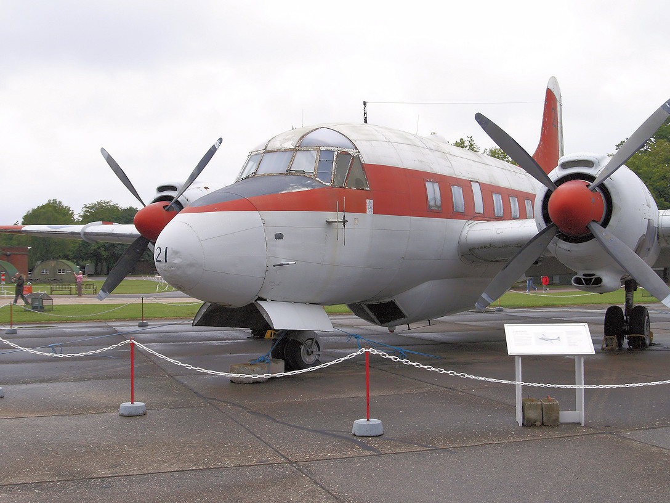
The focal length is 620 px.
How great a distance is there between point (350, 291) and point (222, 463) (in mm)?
5246

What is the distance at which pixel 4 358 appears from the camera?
1284cm

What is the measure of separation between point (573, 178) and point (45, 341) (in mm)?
12834

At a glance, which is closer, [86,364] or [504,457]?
[504,457]

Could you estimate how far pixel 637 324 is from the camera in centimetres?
1331

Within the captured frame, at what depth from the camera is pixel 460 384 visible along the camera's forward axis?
9.31 meters

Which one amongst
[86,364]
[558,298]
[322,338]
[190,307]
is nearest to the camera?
[86,364]

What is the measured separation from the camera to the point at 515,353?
6.47 m

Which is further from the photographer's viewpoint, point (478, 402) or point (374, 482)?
point (478, 402)

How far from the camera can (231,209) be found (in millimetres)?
8963

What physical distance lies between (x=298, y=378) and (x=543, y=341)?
4518 mm

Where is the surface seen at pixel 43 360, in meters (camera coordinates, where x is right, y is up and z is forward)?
(-5.79, -2.16, 12.49)

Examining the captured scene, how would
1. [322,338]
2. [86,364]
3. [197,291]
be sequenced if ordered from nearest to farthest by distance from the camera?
[197,291] → [86,364] → [322,338]

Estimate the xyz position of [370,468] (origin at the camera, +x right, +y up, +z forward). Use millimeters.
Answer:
(306, -1876, 5361)

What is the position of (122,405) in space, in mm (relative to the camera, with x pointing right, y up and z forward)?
(-2525, -1830, 7466)

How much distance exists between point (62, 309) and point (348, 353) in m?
17.5

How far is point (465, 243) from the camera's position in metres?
12.2

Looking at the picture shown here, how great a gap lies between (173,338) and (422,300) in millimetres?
7472

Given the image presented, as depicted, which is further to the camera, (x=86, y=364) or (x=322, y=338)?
(x=322, y=338)

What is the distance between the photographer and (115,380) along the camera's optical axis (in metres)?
10.0

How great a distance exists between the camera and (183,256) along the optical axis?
8439mm

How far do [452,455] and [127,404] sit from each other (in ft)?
13.0

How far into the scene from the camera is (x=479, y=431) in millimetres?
6510
